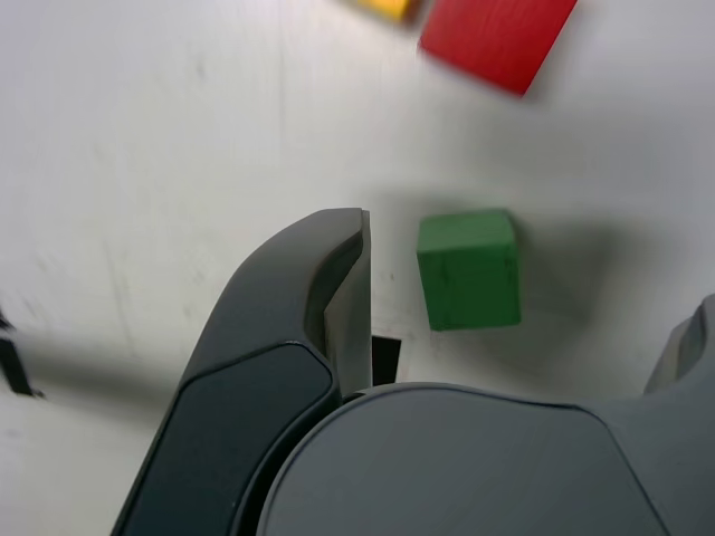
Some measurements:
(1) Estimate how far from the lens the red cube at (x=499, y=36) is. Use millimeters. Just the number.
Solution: 137
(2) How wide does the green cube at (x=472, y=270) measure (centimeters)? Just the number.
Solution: 3.7
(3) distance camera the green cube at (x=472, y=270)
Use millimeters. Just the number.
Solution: 166
